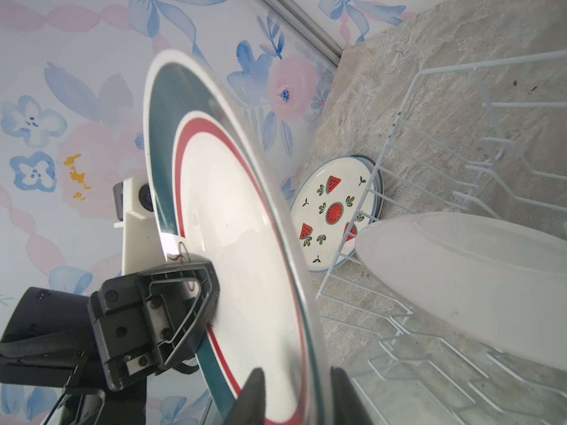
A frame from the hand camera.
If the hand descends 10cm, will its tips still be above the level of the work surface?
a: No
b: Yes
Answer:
b: Yes
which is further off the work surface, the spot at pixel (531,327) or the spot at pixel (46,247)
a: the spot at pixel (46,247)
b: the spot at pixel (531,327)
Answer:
a: the spot at pixel (46,247)
